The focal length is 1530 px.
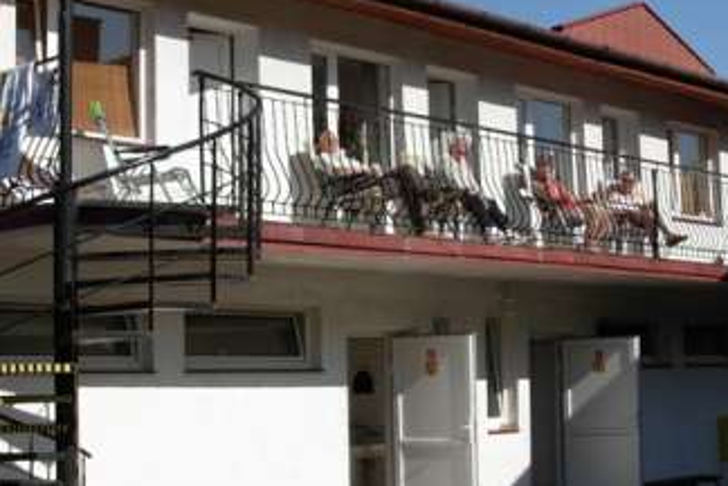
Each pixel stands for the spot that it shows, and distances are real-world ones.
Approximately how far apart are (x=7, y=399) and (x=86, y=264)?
2.66 meters

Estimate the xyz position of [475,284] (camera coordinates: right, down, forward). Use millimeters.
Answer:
(1208, 451, 16600)

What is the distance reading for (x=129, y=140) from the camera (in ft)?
42.3

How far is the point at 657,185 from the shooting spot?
18.9 meters

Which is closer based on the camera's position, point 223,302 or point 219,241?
point 219,241

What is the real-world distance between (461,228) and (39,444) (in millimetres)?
5011

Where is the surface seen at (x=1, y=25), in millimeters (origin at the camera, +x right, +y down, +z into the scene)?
(-2842, -1699, 12006)

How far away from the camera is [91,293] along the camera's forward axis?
12.2 metres

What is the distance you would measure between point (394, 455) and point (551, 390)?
3323 millimetres

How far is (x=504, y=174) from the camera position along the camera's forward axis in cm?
1660

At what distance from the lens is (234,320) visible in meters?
13.9

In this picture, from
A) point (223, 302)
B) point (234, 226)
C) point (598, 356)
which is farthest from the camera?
point (598, 356)

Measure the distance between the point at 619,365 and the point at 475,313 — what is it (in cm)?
174

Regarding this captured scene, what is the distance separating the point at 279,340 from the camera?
14381 mm

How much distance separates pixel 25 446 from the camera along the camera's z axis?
12.0m

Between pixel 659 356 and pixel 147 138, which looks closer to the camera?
pixel 147 138

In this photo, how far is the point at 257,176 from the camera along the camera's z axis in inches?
440

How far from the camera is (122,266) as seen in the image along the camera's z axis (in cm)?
1220

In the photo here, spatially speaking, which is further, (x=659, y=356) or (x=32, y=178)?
(x=659, y=356)

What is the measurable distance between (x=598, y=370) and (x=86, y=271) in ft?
22.4

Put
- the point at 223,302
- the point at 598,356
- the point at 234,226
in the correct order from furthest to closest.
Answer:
1. the point at 598,356
2. the point at 223,302
3. the point at 234,226

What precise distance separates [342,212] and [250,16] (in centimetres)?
199

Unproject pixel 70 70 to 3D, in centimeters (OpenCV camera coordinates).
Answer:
(-198, -116, 1036)
